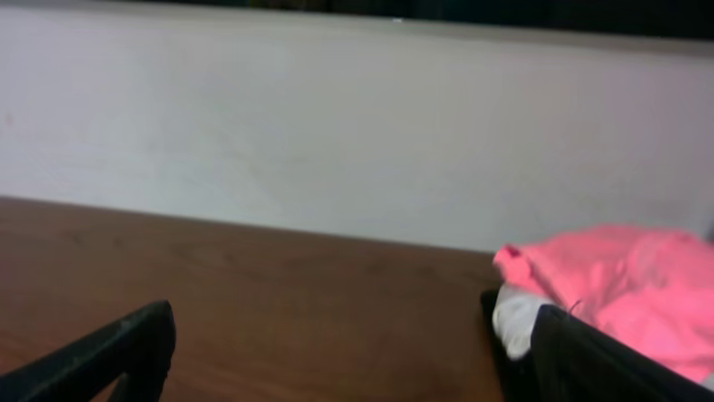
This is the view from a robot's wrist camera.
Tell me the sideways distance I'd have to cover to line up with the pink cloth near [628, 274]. 23.2 cm right to line up with the pink cloth near [628, 274].
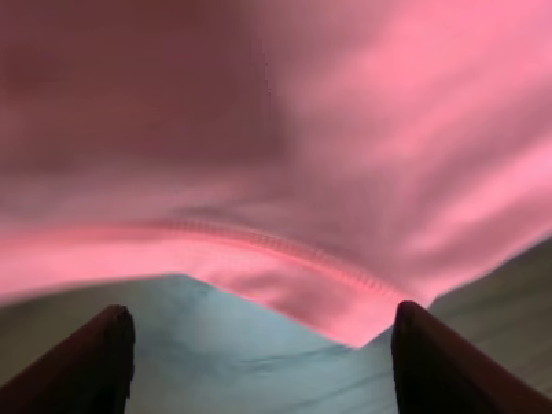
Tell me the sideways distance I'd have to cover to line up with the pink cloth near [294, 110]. 1.4 cm right to line up with the pink cloth near [294, 110].
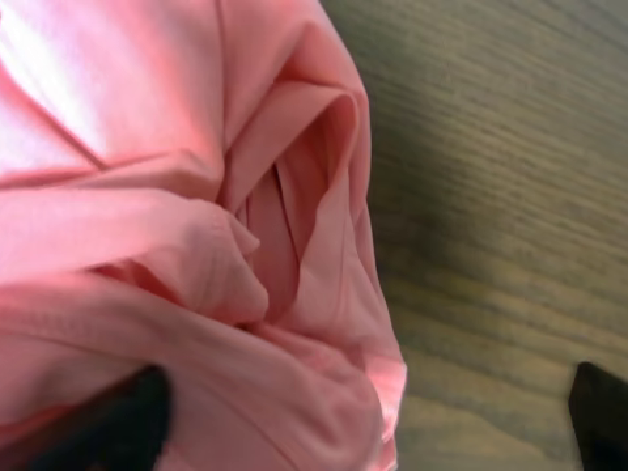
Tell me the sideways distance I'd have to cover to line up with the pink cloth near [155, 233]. 4.8 cm left to line up with the pink cloth near [155, 233].
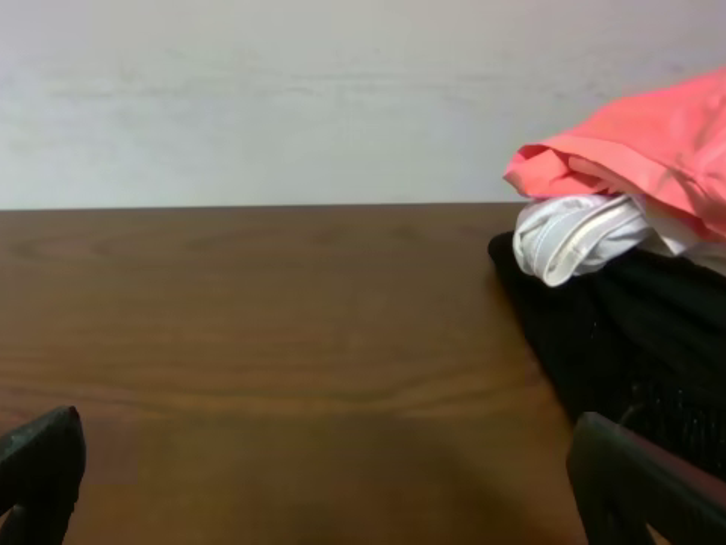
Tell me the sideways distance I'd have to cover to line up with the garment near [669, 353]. 18.9 cm right to line up with the garment near [669, 353].
